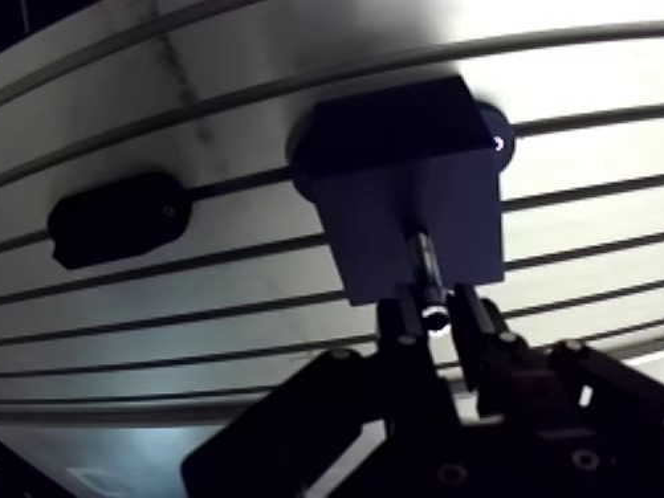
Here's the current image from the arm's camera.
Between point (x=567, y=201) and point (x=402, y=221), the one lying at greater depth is point (x=567, y=201).
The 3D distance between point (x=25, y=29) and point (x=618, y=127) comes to 0.33 metres.
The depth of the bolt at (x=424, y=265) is 0.19 metres.
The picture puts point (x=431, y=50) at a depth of 0.23 metres.
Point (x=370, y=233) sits 0.21 metres from the camera.
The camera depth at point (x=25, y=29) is 0.22 metres.
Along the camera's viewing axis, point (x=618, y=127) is 0.25 metres out.
